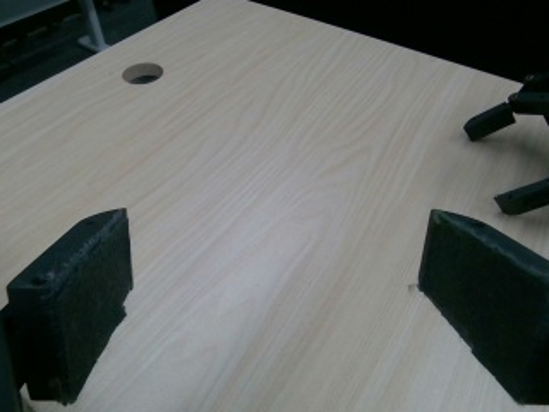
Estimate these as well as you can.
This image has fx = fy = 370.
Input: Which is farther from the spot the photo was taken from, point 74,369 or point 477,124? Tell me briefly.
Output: From the camera's viewpoint, the farther of point 74,369 and point 477,124 is point 477,124.
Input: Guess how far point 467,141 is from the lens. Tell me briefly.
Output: The estimated depth of point 467,141 from the camera is 39.5 cm.
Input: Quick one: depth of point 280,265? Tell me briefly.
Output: The z-distance from the camera to point 280,265 is 28.4 cm.
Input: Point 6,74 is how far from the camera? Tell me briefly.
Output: Seen from the camera, point 6,74 lies at a depth of 157.0 cm.
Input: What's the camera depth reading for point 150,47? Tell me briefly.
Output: Looking through the camera, point 150,47 is about 48.2 cm away.
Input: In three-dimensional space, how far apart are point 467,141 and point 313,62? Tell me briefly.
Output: Point 467,141 and point 313,62 are 20.4 cm apart.
